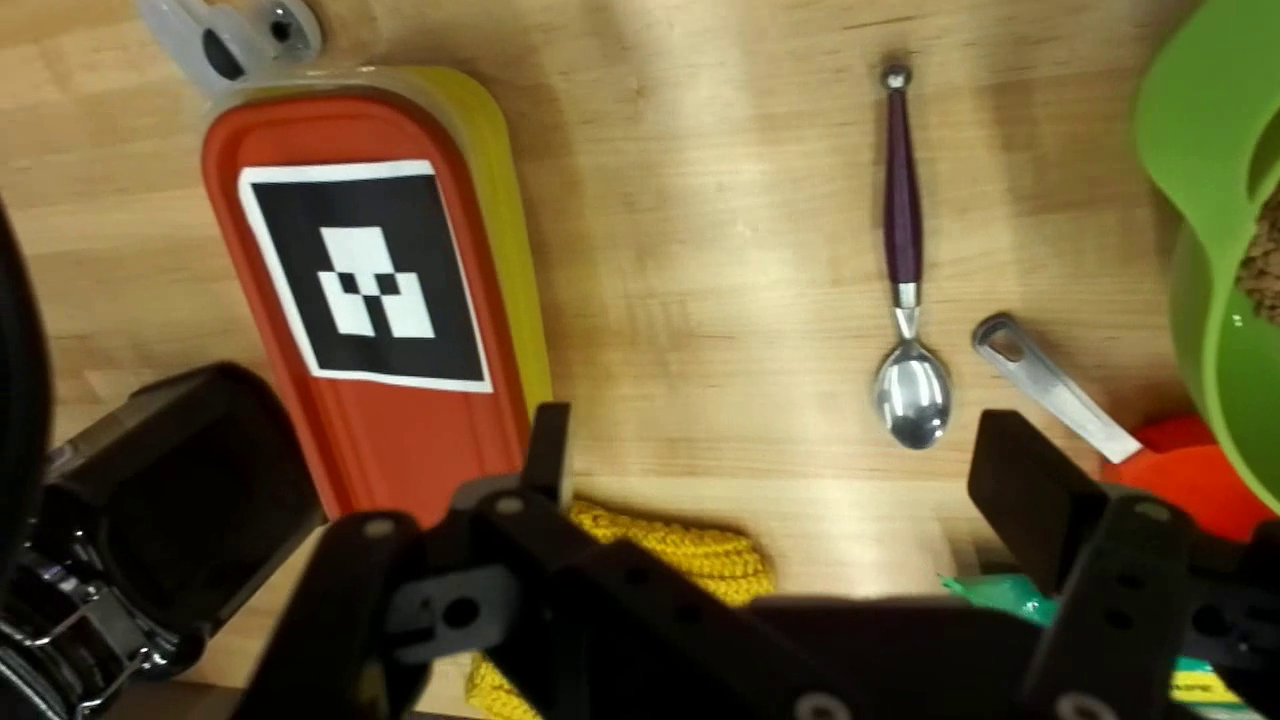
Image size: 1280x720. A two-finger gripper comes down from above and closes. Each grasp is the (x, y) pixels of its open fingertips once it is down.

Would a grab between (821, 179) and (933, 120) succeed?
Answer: No

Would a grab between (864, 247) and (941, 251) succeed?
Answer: Yes

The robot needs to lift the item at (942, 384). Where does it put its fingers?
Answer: [[858, 274], [949, 271]]

